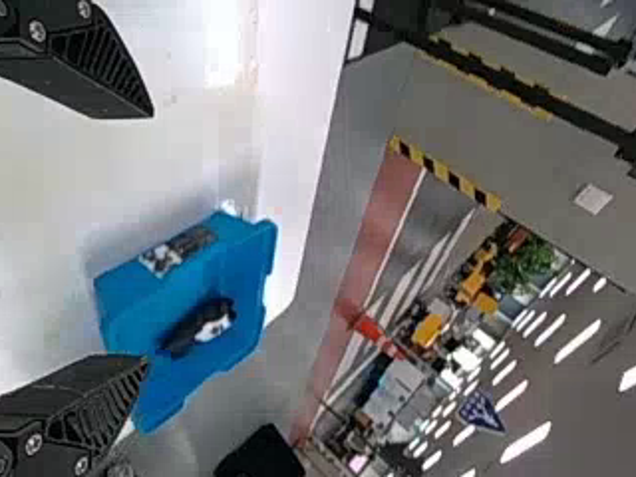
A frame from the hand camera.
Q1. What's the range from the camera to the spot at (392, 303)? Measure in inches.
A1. 251 inches

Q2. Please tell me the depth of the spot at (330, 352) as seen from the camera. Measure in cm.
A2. 539 centimeters

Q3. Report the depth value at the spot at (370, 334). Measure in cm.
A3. 507 centimeters

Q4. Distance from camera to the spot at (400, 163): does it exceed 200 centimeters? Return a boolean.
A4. true

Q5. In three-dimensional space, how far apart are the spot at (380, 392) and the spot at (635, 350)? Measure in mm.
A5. 4461 millimeters

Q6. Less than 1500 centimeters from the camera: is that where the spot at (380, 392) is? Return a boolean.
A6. true

